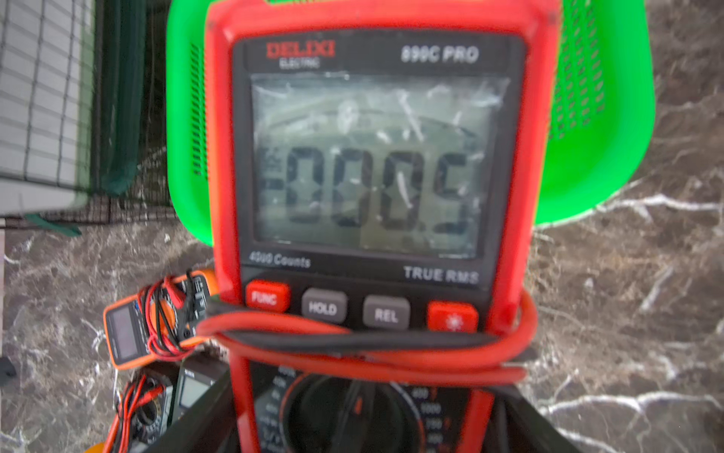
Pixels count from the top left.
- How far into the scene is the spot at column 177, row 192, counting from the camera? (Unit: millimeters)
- about 237 mm
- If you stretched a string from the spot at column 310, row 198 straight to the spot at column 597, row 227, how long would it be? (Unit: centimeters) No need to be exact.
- about 30 cm
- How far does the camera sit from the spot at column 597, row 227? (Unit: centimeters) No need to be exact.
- about 24 cm
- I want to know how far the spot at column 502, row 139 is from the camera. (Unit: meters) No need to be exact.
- about 0.05 m
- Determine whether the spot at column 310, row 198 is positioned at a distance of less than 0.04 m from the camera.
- no
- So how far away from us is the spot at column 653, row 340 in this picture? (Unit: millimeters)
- about 229 mm
